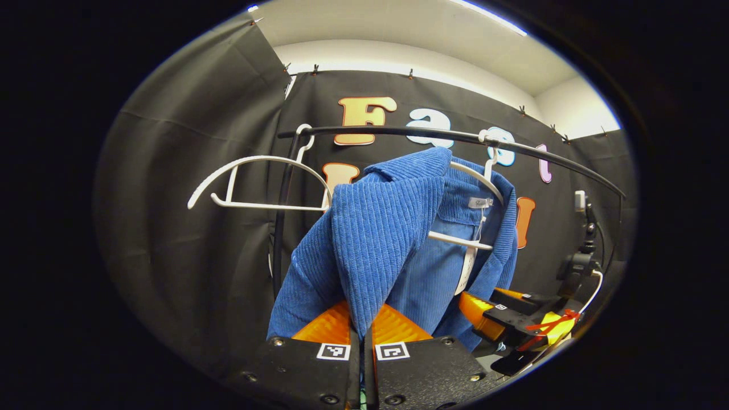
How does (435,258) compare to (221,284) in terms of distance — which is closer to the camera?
(435,258)

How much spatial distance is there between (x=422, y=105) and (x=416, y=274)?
83.5cm

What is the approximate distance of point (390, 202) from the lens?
112mm

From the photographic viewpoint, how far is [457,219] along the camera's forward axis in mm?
225

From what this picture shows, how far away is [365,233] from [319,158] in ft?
2.282

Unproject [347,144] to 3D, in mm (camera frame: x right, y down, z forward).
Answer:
(-70, -296, 710)

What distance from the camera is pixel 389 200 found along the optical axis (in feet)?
0.369

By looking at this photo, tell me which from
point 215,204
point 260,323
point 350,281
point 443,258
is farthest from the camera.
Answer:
point 260,323

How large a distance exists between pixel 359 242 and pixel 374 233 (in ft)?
0.035

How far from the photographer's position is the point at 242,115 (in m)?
0.510

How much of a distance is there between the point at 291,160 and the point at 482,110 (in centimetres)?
97.4

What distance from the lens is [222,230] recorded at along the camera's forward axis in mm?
512

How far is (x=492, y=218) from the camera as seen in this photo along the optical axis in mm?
233

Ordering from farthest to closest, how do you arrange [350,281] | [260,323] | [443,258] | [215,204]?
[260,323], [215,204], [443,258], [350,281]

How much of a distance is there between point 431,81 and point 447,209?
0.951 meters

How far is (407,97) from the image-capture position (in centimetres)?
70.9

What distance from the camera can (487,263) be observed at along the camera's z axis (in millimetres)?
226

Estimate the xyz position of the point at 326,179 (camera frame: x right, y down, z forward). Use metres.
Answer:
(-0.158, -0.135, 0.727)

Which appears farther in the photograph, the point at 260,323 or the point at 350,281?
the point at 260,323

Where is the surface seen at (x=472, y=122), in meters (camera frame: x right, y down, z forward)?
(0.525, -0.471, 0.681)

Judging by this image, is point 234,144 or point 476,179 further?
point 234,144

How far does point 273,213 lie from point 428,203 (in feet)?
2.588

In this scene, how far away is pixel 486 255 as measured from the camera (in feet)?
0.784
